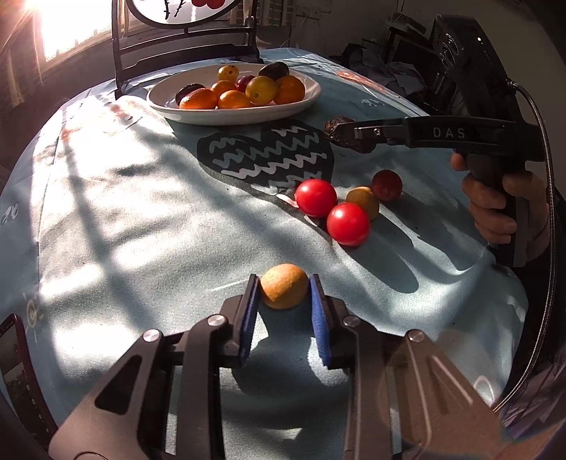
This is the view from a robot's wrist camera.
Q1. Is the gripper opening of 52 millimetres too narrow to fit around the red tomato at (346, 222)?
A1. Nope

Q2. From the camera's viewpoint, does the red tomato at (346, 222) sit closer or farther than the white plate at (162, 95)?
A2. closer

Q3. The white plate at (162, 95) remains still. In the picture, must the red tomato at (346, 222) travel down or up to get to it?
A3. up

